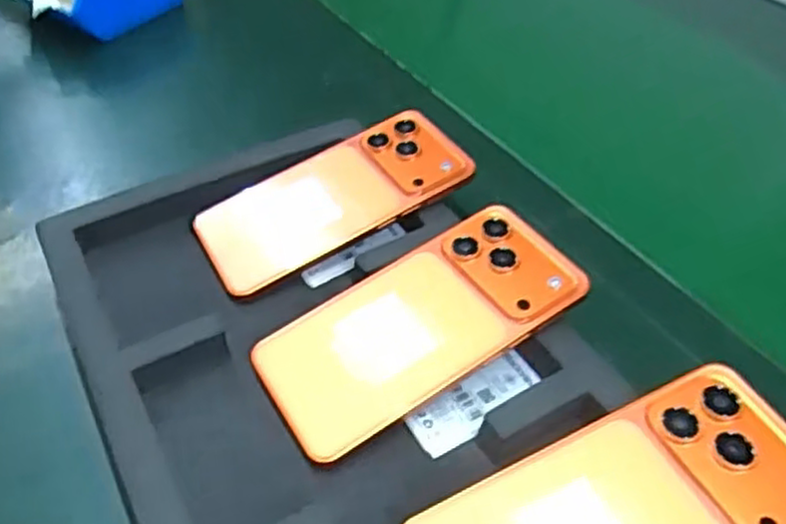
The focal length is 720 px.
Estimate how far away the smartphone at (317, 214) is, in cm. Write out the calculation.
Edges: (211, 263), (451, 140)
Physical size across the view ≈ 16.6 cm
Apparent size = √((451 − 211)² + (263 − 140)²) = 270 px
Depth = focal length × physical size / apparent size = 720 × 16.6 / 270 = 44.3 cm
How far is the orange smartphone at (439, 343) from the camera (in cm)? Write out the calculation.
Edges: (278, 413), (548, 241)
Physical size across the view ≈ 16.3 cm
Apparent size = √((548 − 278)² + (413 − 241)²) = 320 px
Depth = focal length × physical size / apparent size = 720 × 16.3 / 320 = 36.7 cm
